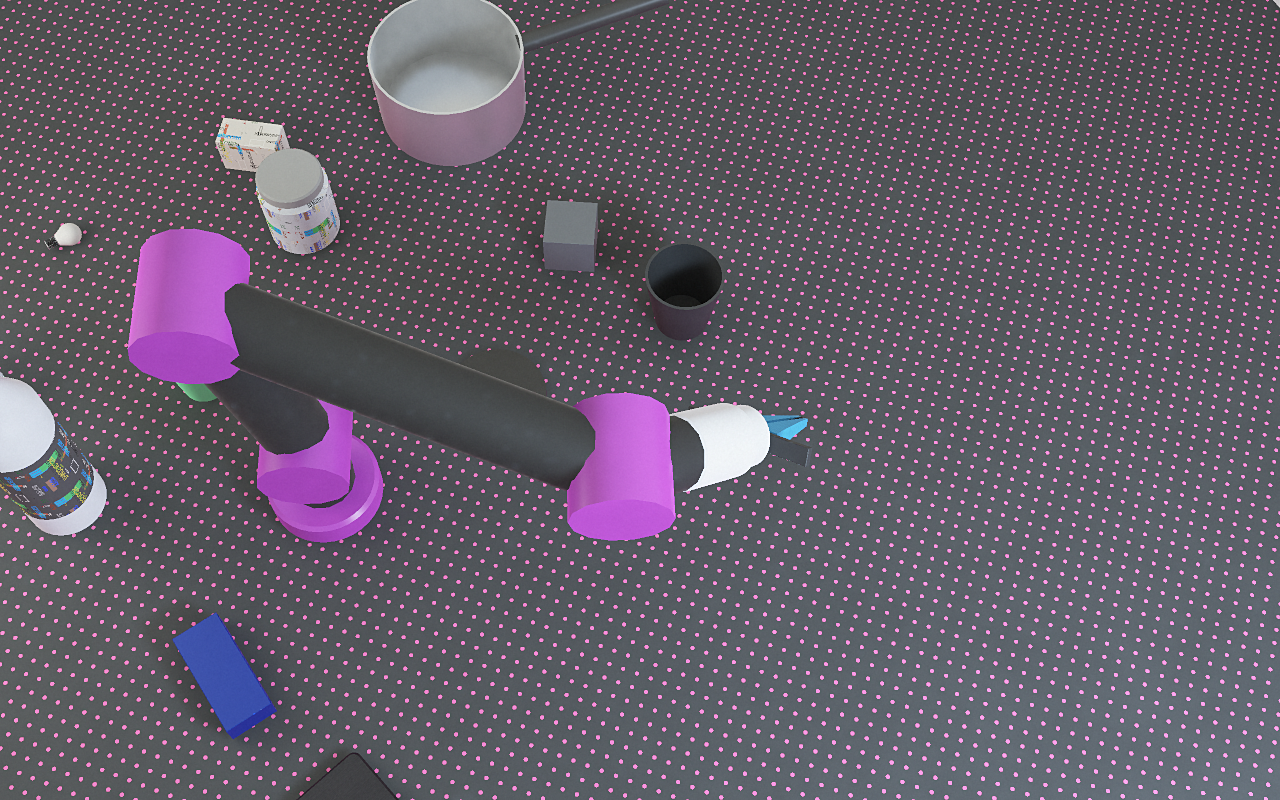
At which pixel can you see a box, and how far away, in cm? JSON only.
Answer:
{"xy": [248, 143], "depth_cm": 158.0}

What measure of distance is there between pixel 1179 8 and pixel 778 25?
488 mm

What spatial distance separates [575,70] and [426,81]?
173 mm

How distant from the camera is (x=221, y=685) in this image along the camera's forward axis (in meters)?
1.328

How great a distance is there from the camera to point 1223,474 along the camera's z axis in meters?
1.472

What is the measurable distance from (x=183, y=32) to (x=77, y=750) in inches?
33.35

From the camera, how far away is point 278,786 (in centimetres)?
131.5

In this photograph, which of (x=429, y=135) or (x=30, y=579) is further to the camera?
(x=429, y=135)

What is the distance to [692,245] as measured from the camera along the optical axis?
4.885 ft

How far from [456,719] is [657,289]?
48.6 centimetres

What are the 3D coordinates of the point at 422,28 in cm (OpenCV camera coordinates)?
(-24.8, -42.4, 165.6)

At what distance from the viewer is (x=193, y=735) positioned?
133.4 cm

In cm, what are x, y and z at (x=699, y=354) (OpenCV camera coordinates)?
(6.3, -4.8, 152.6)

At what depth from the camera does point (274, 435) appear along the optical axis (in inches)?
49.44

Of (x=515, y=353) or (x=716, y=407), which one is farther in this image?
(x=515, y=353)

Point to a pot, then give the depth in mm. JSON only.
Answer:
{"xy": [464, 73], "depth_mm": 1686}

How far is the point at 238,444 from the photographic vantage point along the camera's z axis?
1469mm

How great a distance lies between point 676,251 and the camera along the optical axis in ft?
4.909
